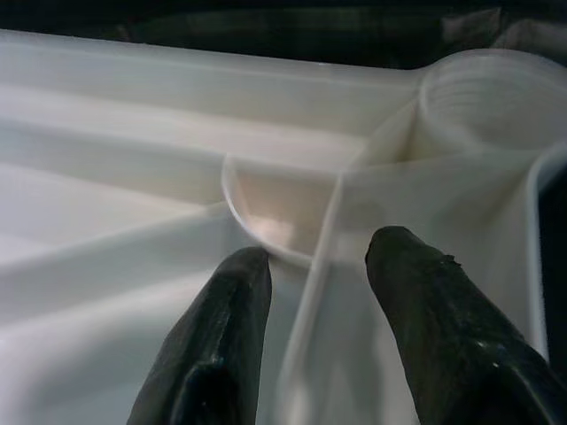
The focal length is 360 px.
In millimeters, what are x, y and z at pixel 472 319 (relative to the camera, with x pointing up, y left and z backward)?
(-18, -31, -60)

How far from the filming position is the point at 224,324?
6.3 cm

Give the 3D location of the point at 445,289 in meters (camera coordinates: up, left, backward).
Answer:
(-0.014, -0.029, -0.066)

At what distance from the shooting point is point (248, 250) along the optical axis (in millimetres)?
97

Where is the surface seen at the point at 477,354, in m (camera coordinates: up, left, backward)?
(-0.022, -0.030, -0.056)

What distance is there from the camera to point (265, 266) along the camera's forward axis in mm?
90

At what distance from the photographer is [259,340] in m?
0.08

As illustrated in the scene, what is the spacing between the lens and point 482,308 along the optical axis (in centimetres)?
6.1

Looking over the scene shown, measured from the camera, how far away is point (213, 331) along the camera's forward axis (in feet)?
0.20

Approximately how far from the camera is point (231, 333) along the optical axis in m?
0.06

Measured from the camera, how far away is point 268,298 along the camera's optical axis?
0.09 meters

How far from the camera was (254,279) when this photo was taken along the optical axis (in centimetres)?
7.8

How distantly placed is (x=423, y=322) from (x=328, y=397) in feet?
0.17
